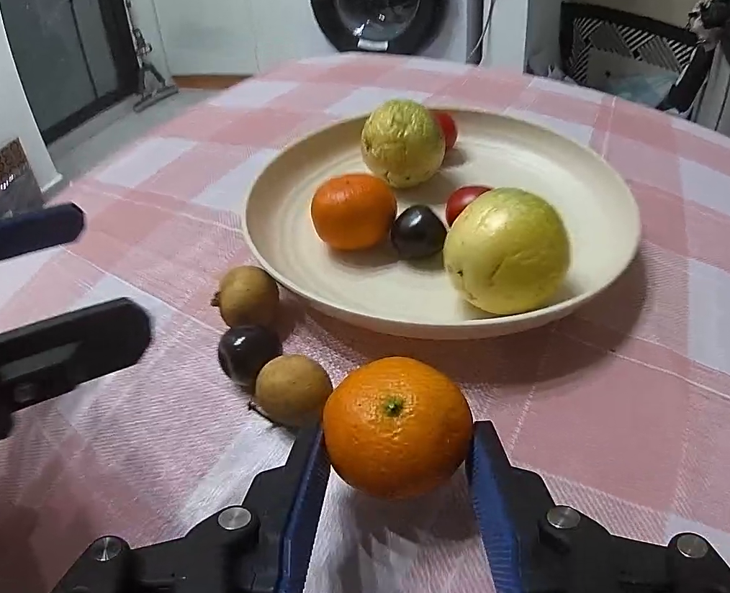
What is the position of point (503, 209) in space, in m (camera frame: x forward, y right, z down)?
(0.148, 0.048, -0.031)

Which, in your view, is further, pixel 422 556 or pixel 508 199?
pixel 508 199

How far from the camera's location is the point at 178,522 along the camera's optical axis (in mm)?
127

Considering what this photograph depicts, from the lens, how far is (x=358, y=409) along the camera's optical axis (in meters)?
0.11

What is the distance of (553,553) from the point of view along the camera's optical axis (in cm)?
6.5

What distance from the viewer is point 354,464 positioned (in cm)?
10.3

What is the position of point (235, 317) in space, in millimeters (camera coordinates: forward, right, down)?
(170, -51, 8)

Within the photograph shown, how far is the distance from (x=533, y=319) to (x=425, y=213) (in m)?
0.07

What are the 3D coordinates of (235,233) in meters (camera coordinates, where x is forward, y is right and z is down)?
(0.240, -0.073, -0.036)

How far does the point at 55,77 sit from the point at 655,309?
2422mm

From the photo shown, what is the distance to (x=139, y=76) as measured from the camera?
1890mm

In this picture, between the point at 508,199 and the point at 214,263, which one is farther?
the point at 214,263

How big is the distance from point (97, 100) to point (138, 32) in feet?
1.31

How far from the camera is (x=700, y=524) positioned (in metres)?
0.10

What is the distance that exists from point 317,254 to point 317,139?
9.2cm

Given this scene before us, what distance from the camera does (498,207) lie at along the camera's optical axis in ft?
0.49

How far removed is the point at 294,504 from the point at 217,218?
20.9cm

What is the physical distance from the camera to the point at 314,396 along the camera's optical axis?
0.14m

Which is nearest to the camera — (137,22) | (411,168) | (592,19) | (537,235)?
(537,235)

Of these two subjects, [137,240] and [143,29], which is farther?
[143,29]

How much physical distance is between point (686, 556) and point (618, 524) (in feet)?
0.21

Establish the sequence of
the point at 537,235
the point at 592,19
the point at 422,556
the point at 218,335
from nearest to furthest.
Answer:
1. the point at 422,556
2. the point at 537,235
3. the point at 218,335
4. the point at 592,19

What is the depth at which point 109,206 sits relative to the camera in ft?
0.95
